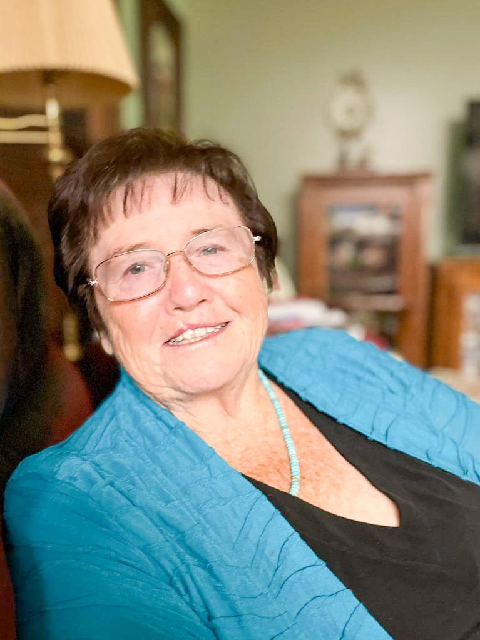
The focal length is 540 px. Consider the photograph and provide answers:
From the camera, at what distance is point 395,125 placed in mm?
3867

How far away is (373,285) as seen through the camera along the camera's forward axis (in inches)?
141

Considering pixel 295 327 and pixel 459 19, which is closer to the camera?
pixel 295 327

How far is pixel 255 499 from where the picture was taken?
2.37ft

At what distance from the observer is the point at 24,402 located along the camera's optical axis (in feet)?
2.21

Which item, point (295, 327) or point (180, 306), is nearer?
point (180, 306)

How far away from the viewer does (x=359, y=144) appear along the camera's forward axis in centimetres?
392

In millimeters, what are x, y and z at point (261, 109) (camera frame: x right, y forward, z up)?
(157, 3984, 1558)

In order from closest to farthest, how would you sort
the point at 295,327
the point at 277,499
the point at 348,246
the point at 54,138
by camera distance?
1. the point at 277,499
2. the point at 54,138
3. the point at 295,327
4. the point at 348,246

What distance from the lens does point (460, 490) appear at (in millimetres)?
905

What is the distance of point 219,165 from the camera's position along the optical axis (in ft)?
2.89

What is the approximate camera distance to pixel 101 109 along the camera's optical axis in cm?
230

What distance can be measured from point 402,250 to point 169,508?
3.05 meters

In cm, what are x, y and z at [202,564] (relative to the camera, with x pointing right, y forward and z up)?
(-5, 67, -31)

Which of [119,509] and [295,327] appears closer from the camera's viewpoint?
[119,509]

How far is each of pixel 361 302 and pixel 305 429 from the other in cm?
267

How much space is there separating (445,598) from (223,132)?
150 inches

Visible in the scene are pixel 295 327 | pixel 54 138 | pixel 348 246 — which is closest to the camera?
pixel 54 138

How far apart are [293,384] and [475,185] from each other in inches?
122

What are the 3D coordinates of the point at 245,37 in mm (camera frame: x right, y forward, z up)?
(41, 3918, 2054)

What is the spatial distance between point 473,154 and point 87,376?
337 centimetres

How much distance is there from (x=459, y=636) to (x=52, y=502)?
0.57m

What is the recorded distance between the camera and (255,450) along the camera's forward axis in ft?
2.90
